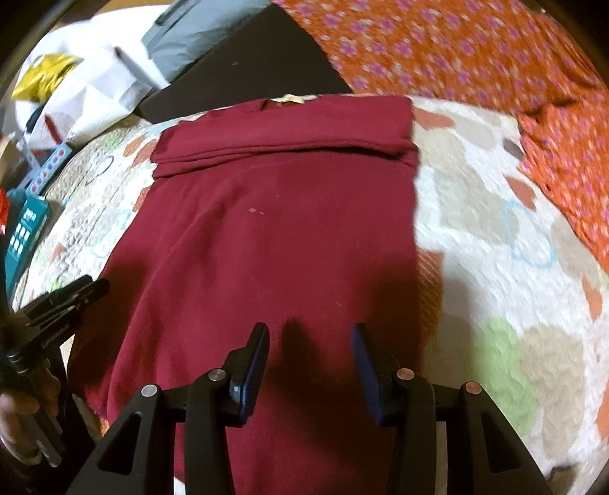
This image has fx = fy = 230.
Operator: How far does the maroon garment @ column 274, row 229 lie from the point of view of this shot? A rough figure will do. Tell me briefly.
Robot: Roughly 19 cm from the viewpoint.
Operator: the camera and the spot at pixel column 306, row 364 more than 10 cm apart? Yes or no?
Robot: Yes.
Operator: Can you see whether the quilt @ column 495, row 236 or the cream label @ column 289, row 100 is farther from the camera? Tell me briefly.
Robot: The cream label lies farther out.
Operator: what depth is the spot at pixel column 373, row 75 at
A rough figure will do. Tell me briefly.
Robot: I'd say 35 cm.
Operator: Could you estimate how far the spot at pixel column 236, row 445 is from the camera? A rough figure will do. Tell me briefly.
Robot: Roughly 10 cm.
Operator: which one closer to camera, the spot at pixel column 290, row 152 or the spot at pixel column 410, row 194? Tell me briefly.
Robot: Going with the spot at pixel column 410, row 194.
